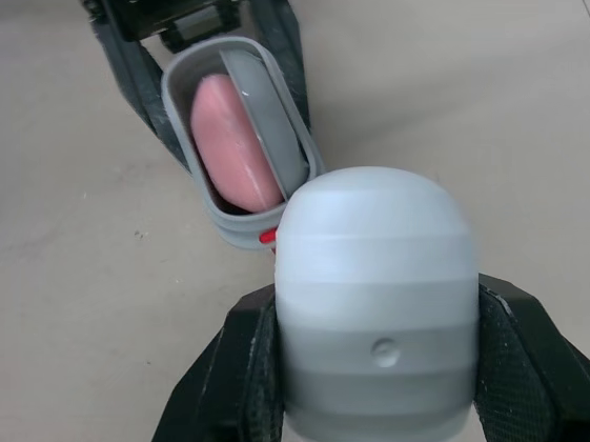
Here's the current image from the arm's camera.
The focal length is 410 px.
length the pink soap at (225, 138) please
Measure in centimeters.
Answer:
4.7
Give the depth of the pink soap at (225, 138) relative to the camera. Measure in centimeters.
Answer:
12.6
